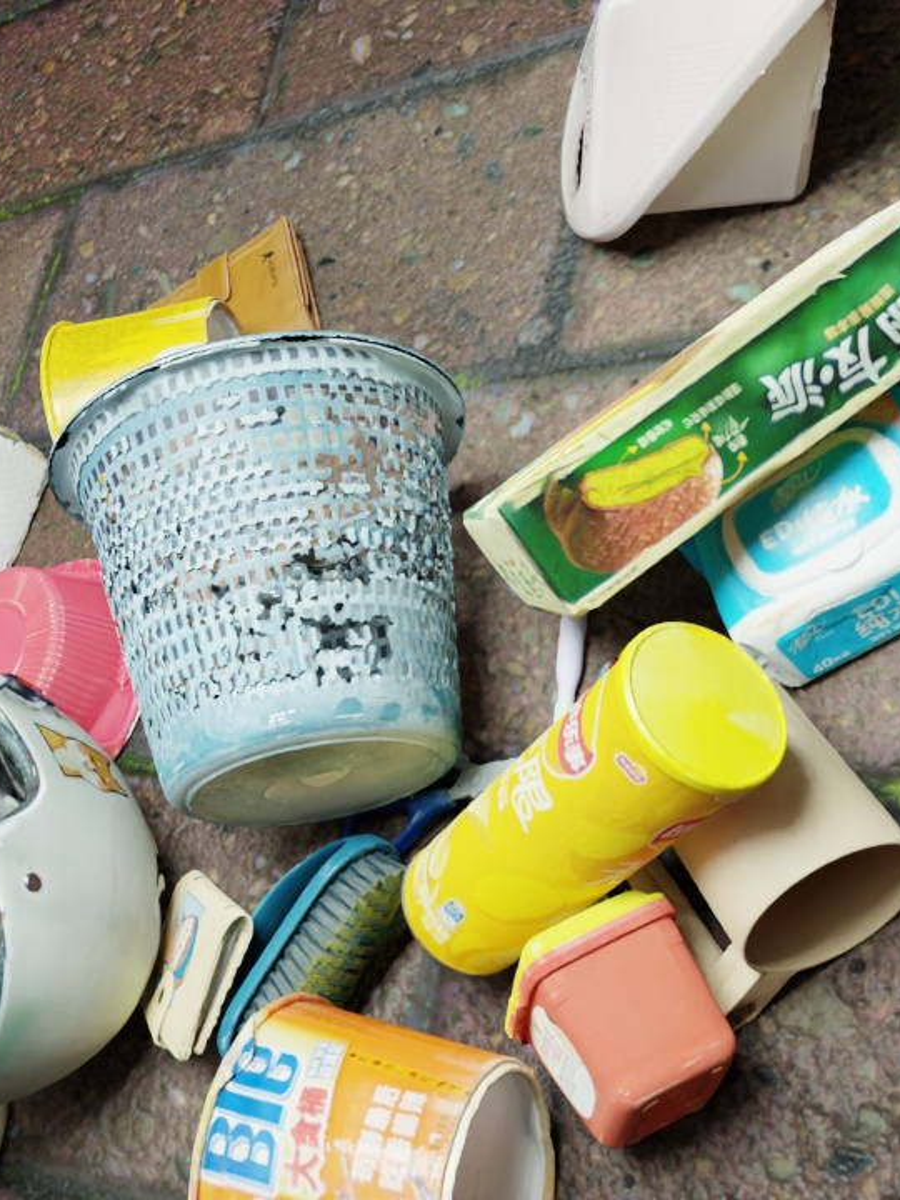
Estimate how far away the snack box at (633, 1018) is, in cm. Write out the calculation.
Edges: (563, 920), (666, 1126)
Actual span parallel to the image plane ≈ 9.8 cm
Span in the image = sqrt((666 - 563)^2 + (1126 - 920)^2) = 230 px
Focal length ≈ 1530 px
Depth = focal length * actual span / span in the image = 1530 * 9.8 / 230 = 65.2 cm
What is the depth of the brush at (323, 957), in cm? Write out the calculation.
Edges: (386, 840), (222, 1056)
Actual span parallel to the image plane ≈ 14.1 cm
Span in the image = sqrt((386 - 222)^2 + (1056 - 840)^2) = 271 px
Depth = focal length * actual span / span in the image = 1530 * 14.1 / 271 = 79.6 cm
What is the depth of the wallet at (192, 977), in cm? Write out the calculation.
Edges: (222, 891), (159, 1046)
Actual span parallel to the image plane ≈ 9.1 cm
Span in the image = sqrt((222 - 159)^2 + (1046 - 891)^2) = 167 px
Depth = focal length * actual span / span in the image = 1530 * 9.1 / 167 = 83.4 cm
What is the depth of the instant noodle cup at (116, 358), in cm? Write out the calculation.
Edges: (45, 422), (223, 302)
Actual span parallel to the image plane ≈ 13.9 cm
Span in the image = sqrt((223 - 45)^2 + (422 - 302)^2) = 215 px
Depth = focal length * actual span / span in the image = 1530 * 13.9 / 215 = 98.9 cm
